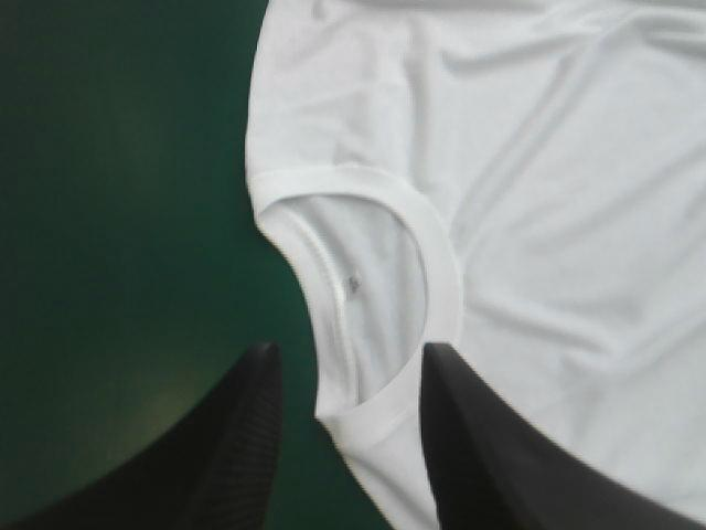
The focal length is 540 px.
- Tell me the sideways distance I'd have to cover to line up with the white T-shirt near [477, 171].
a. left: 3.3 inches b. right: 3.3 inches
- b
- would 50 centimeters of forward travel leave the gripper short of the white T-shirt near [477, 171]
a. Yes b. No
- b
